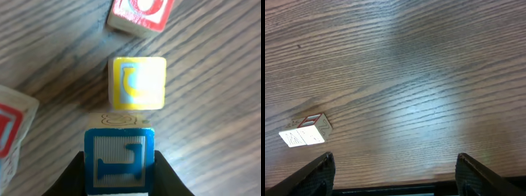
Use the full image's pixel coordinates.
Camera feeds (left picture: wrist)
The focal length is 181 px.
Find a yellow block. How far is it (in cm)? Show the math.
Pixel: (137, 82)
Opposite edges: (137, 57), (137, 110)
Span in the image = 110 - 57 = 53 px
Real span: about 3.0 cm
Depth = focal length * real span / span in the image = 181 * 3.0 / 53 = 10.2 cm
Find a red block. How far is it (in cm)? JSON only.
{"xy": [141, 10], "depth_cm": 9.5}
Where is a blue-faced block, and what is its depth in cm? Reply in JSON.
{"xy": [119, 159], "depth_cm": 7.6}
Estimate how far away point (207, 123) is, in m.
0.147
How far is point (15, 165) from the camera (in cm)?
13.1
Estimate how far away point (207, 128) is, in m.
0.148
